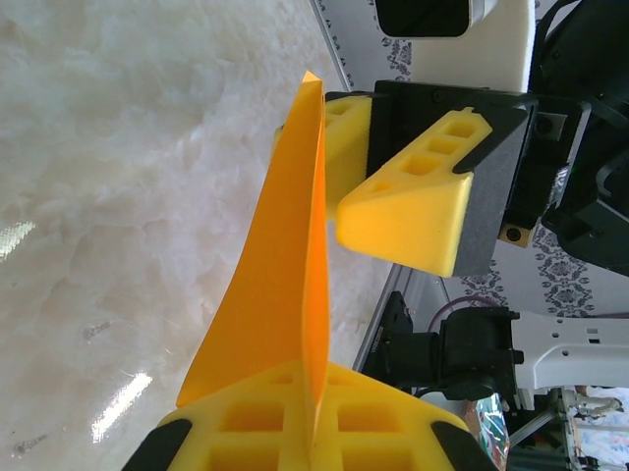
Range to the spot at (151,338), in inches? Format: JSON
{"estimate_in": 8.8}
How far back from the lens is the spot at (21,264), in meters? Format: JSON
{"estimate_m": 0.174}
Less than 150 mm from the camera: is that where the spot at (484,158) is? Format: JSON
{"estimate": true}
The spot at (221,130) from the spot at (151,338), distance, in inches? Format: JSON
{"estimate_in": 6.5}
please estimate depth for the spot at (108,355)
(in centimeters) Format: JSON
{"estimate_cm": 20.0}
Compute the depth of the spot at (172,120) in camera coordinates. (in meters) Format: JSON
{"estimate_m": 0.262}
